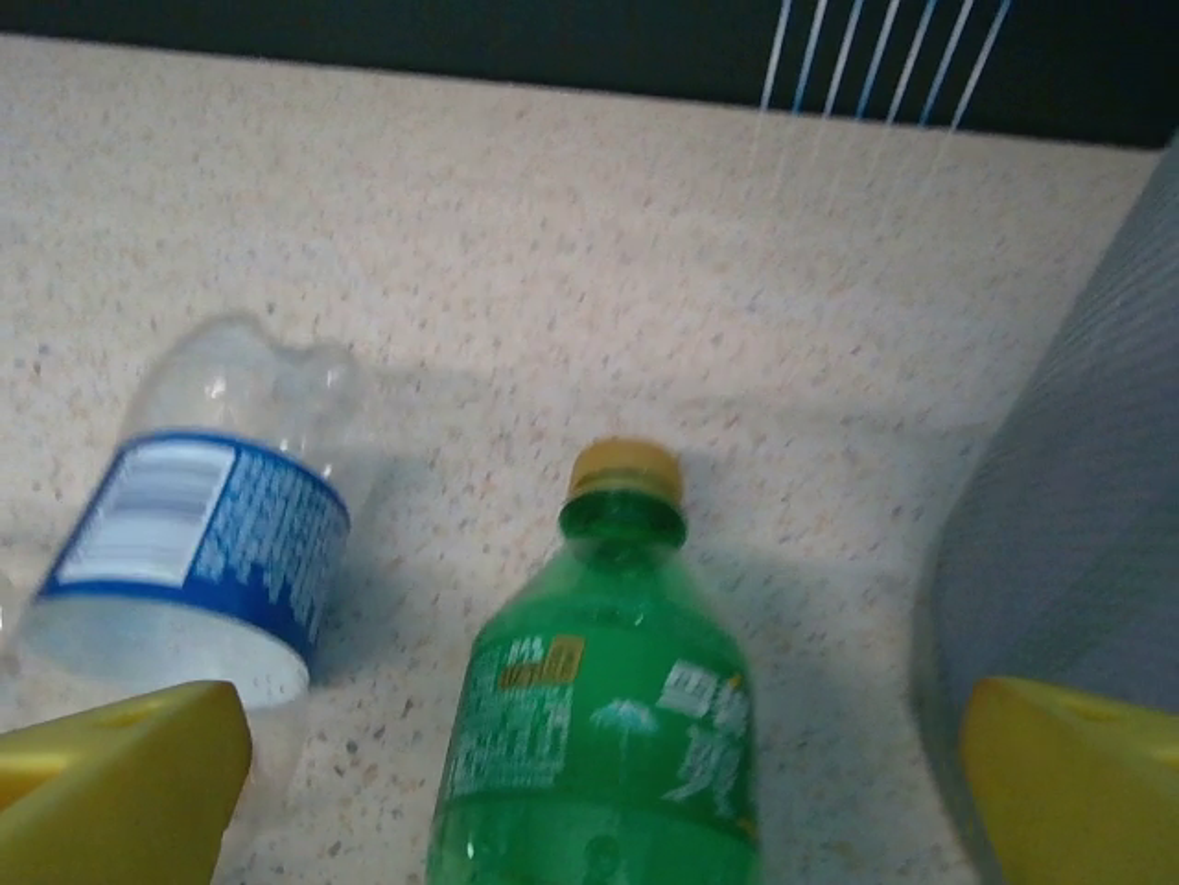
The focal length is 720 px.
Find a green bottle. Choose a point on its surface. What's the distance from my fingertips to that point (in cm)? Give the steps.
Where the fingertips would meet: pixel (603, 718), depth ≈ 9.3 cm
Green bottle: pixel (601, 738), depth ≈ 11.9 cm
Ahead = object depth − fingertip depth = 11.9 − 9.3 = 2.6 cm
Right of the fingertips ≈ 0.0 cm
Down from the fingertips ≈ 1.3 cm
Total distance = √(ahead² + right² + down²) = √(2.6² + 0.0² + 1.3²) = 2.9 cm
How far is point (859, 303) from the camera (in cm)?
29.7
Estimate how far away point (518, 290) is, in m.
0.292
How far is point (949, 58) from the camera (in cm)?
38.8
